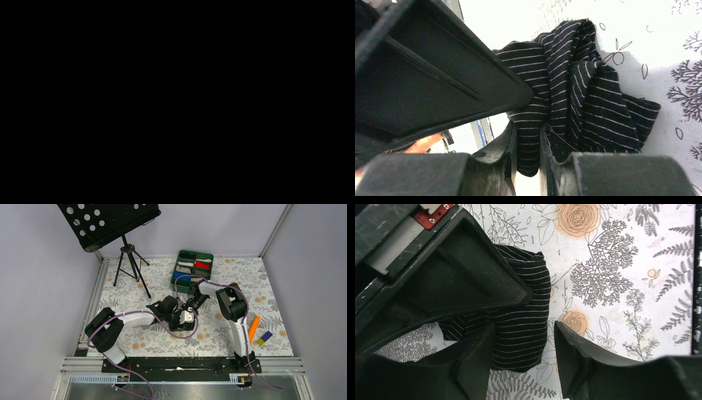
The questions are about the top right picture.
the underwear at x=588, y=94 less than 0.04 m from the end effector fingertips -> no
